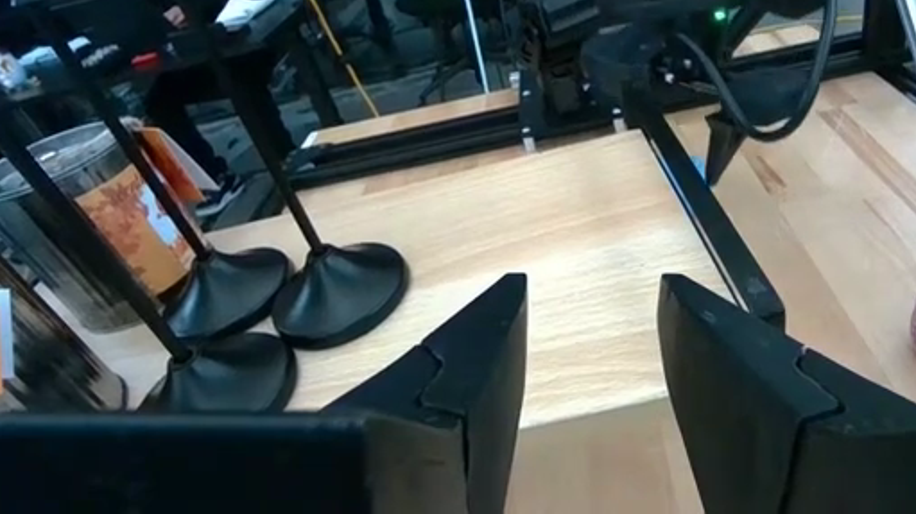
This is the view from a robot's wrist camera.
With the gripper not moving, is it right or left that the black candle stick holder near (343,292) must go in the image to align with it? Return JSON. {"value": "right"}
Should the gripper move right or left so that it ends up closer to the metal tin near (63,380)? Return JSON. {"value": "left"}
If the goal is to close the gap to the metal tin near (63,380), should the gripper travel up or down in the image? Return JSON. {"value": "down"}
